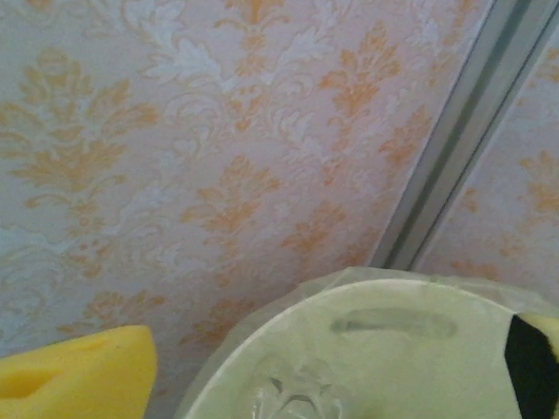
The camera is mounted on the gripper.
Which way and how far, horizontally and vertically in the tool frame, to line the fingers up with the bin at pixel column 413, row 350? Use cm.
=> Right by 6.1 cm / down by 16.6 cm.
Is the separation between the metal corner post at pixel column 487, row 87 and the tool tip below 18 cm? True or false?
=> False.
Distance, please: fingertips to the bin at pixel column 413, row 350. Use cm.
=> 22.9 cm.
